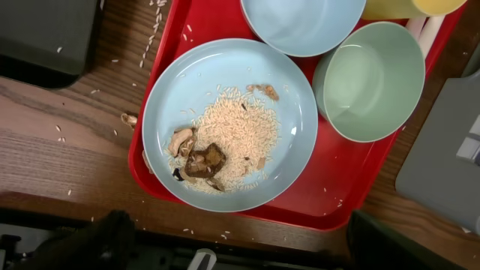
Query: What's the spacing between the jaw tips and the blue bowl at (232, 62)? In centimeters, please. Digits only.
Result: 18.9
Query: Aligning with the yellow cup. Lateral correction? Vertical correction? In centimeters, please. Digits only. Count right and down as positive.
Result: 13.2, -7.5
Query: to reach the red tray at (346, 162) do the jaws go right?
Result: yes
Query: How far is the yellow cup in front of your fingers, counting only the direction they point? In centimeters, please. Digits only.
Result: 19.5
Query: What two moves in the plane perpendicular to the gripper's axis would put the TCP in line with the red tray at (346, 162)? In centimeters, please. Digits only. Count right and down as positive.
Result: 14.0, 10.1
